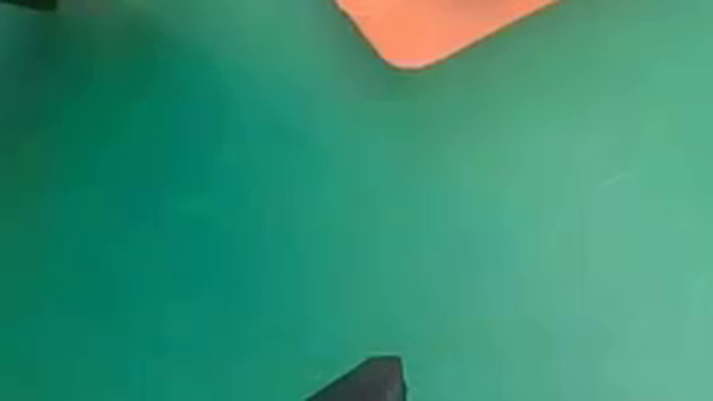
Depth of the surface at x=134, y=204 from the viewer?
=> I'd say 38.6 centimetres.
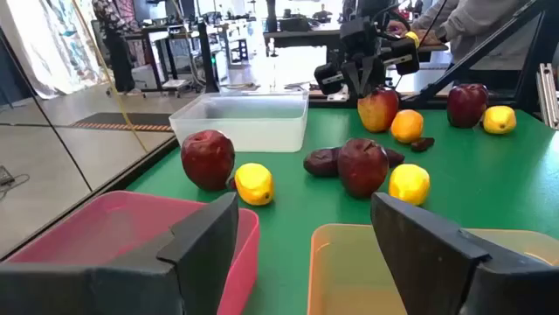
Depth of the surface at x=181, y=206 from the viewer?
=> I'd say 29.6 centimetres.
